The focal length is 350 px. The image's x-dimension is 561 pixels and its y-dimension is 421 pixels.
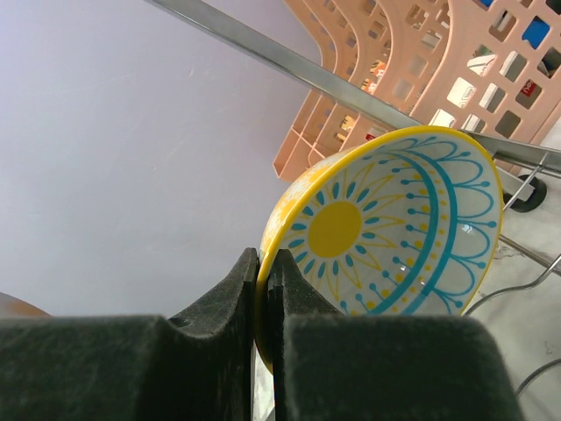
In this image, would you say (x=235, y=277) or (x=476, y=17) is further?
(x=476, y=17)

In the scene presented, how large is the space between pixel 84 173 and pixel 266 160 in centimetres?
28.9

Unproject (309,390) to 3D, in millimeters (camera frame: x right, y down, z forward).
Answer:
(2, 16, 30)

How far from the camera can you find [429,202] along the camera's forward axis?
17.4 centimetres

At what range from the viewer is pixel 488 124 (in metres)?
0.215

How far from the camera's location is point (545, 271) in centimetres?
18.7

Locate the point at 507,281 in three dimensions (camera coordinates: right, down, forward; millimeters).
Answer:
(135, 42, 204)

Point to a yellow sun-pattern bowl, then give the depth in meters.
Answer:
(394, 220), 0.182 meters

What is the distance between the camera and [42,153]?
1.714 ft

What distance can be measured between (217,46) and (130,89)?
144mm

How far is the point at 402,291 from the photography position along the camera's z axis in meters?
0.187

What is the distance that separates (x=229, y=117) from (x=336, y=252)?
40.7 cm

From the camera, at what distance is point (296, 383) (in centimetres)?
3.1

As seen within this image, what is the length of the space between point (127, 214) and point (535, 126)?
1.816ft

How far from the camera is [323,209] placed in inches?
6.65

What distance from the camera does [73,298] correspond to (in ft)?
2.029

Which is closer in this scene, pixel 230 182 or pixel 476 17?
pixel 476 17

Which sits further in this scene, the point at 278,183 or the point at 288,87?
the point at 278,183
